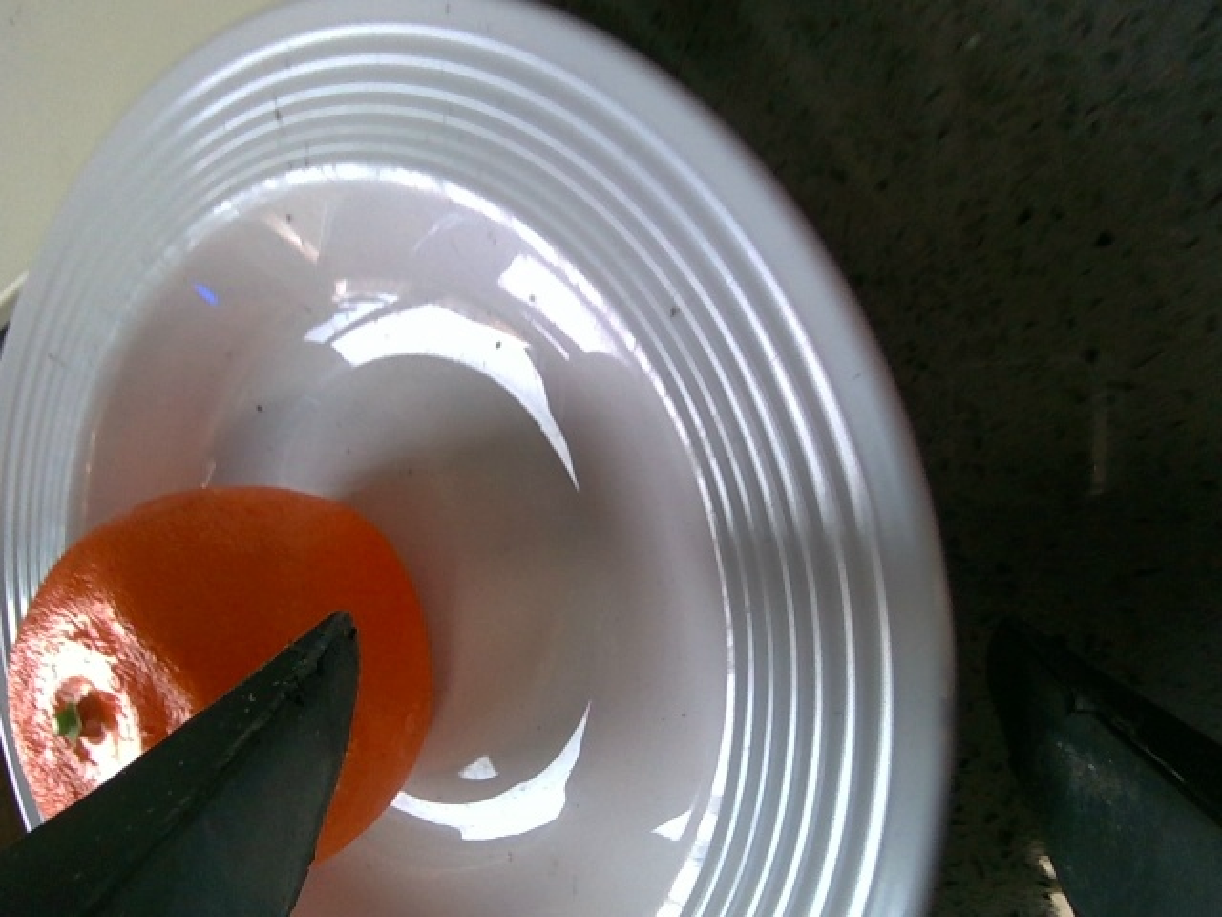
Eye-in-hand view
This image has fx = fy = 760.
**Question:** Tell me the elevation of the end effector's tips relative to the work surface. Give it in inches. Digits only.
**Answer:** 1.5

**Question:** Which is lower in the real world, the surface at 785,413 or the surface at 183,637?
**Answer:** surface at 785,413

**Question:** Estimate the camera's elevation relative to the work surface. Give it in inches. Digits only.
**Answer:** 5.1

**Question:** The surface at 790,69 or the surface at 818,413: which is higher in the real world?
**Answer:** surface at 818,413

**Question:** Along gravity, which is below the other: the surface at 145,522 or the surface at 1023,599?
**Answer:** surface at 1023,599

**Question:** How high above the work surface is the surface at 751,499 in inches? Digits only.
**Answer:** 1.3

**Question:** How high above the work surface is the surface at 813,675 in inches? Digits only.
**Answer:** 1.4

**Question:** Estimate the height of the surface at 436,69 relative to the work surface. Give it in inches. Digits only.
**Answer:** 1.5

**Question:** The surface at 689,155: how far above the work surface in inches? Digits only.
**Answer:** 1.5

